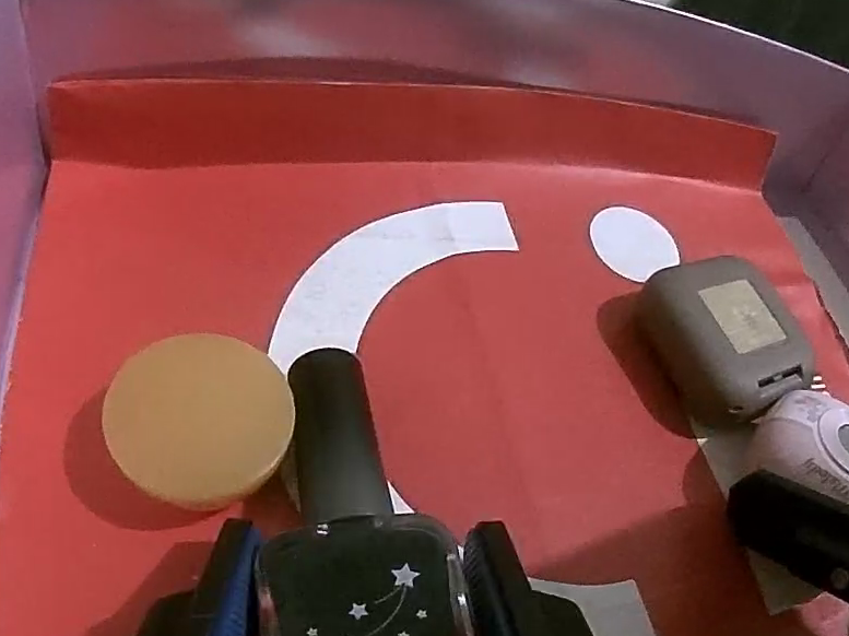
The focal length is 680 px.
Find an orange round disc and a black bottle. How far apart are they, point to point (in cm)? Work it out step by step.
Orange round disc: at (199, 414), depth: about 12.7 cm
Black bottle: at (363, 601), depth: about 10.0 cm
Difference in the image plane: about 4.1 cm
Depth difference = 12.7 - 10.0 = 2.7 cm
Total distance = sqrt(difference in the image plane^2 + depth difference^2) = sqrt(4.1^2 + 2.7^2) = 4.9 cm
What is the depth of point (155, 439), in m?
0.122
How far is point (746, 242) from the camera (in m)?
0.211
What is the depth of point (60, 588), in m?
0.114
